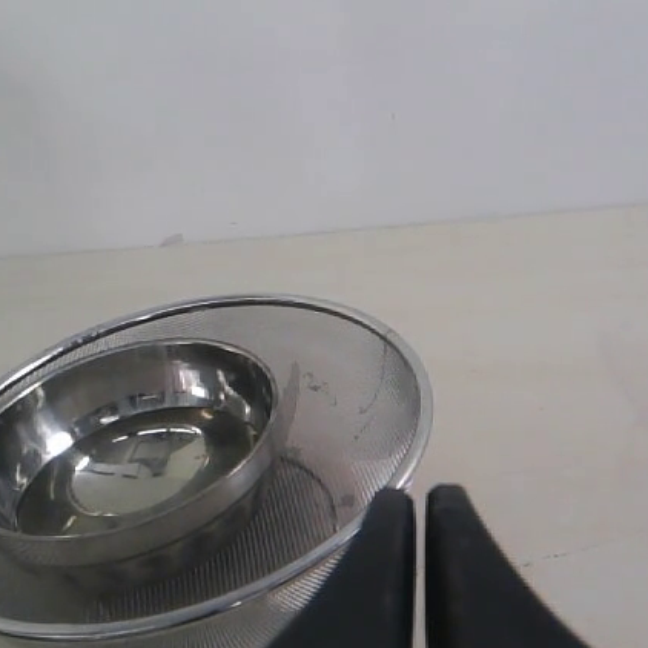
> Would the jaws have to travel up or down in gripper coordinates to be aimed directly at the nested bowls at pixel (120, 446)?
You'd move down.
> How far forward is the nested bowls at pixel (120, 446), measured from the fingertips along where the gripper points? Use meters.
0.241 meters in the pointing direction.
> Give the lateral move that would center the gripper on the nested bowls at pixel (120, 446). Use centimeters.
15.0 centimeters to the left or so.
